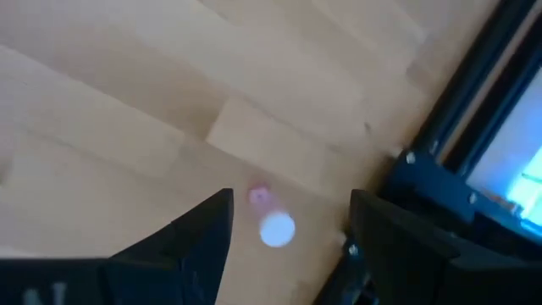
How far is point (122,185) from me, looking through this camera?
22.2cm
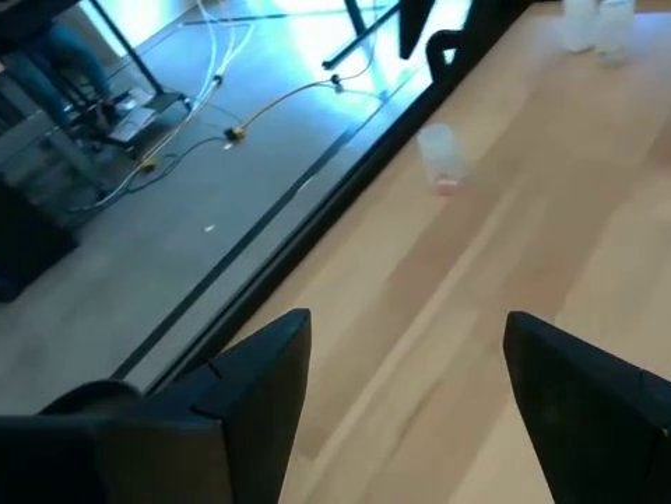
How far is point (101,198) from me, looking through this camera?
297.7cm
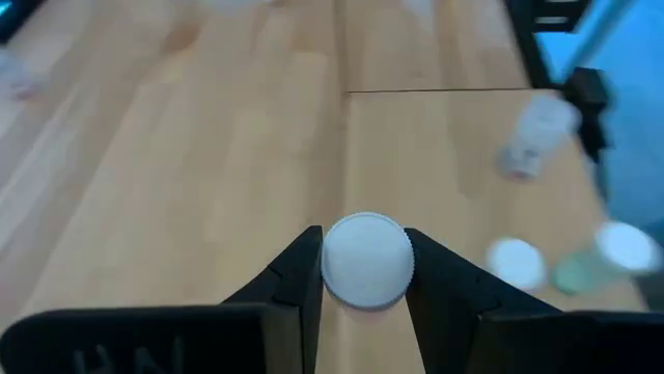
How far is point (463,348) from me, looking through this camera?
6.9cm
